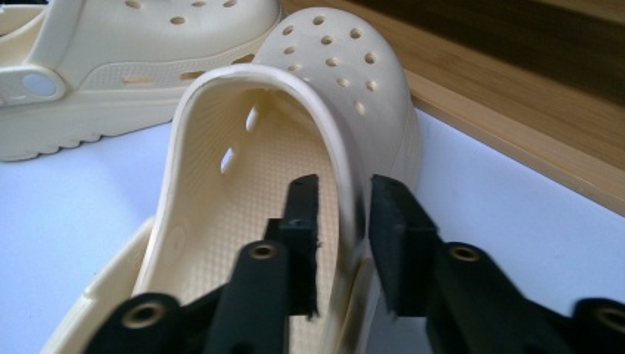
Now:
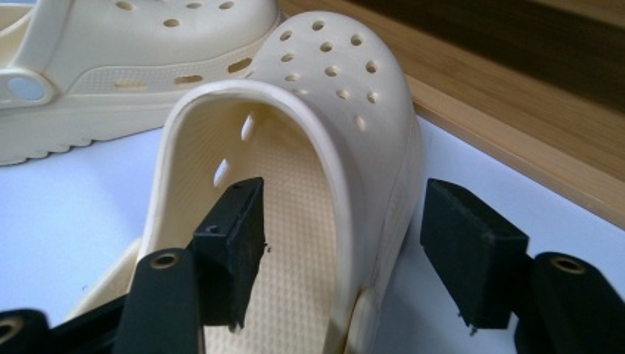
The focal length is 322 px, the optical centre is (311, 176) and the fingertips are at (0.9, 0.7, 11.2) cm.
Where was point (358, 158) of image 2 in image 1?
[357, 136]
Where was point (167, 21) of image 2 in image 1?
[173, 18]
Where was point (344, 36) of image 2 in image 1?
[343, 30]
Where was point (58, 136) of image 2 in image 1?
[68, 131]
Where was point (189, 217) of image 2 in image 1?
[198, 200]
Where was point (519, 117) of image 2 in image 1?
[513, 107]
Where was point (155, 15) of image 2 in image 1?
[162, 13]
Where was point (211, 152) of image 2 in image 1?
[219, 138]
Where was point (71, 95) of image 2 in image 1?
[82, 91]
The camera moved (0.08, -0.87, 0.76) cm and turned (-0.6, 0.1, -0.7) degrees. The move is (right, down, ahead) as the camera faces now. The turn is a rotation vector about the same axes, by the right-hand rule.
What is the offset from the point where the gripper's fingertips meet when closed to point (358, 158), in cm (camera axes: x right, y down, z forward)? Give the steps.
Same point in image 1: (357, 136)
Lens distortion: small
Corrected for the turn = (357, 136) rotated by (0.6, -0.1, 0.7) degrees = (357, 133)
Disparity in y = 133 - 158 = -25 px
Pixels from centre = 133 - 176 = -43 px
Depth = (focal length * move down - pixels from centre * move ahead) / disparity = (322 * (-0.87) - (-43) * 0.76) / (-25) = (-280.14 - (-32.68)) / (-25) = -247.46 / (-25) = 9.9 cm
Right of the camera = (x - centre x) * depth / focal length = (358 - 311) * 9.9 / 322 = 1.4 cm
Down from the camera = (y - centre y) * depth / focal length = (158 - 176) * 9.9 / 322 = -0.6 cm
From the fingertips = (right, down, depth) - fingertips = (1.4, -0.6, 9.9) - (0.9, 0.7, 11.2) = (0.5, -1.3, -1.3) cm
Would closing now pinch that exact spot? maybe
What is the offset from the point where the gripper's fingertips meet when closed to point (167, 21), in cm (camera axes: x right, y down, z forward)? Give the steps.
Same point in image 1: (173, 18)
Lens distortion: small
Corrected for the turn = (173, 18) rotated by (0.6, -0.1, 0.7) degrees = (174, 12)
Disparity in y = 12 - 21 = -9 px, too small to triangulate
Estimated depth ≈ 19.5 cm
Right of the camera ≈ -8.9 cm
Down from the camera ≈ -9.5 cm
From the fingertips = (right, down, depth) - fingertips = (-8.9, -9.5, 19.5) - (0.9, 0.7, 11.2) = (-9.8, -10.2, 8.3) cm
Would closing now pinch that exact spot? no
